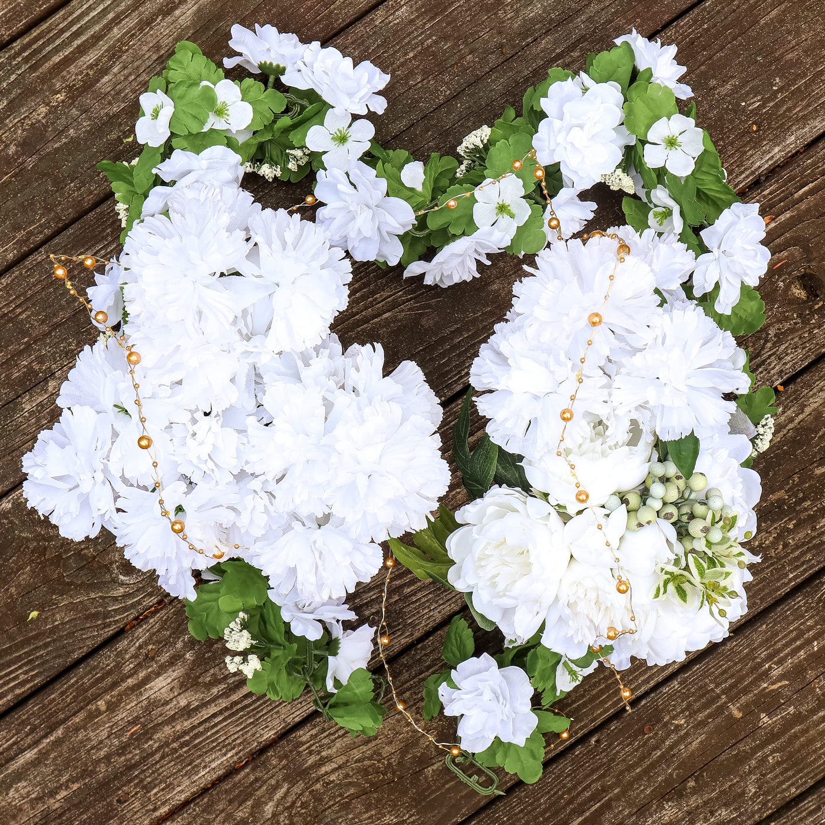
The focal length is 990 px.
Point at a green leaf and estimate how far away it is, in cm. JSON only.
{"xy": [356, 705], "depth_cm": 80.2}
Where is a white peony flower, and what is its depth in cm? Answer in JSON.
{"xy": [508, 558], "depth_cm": 64.3}
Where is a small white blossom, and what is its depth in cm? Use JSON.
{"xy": [340, 138], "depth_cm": 77.3}
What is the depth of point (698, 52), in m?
0.852
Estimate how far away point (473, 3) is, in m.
0.844
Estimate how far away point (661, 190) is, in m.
0.750
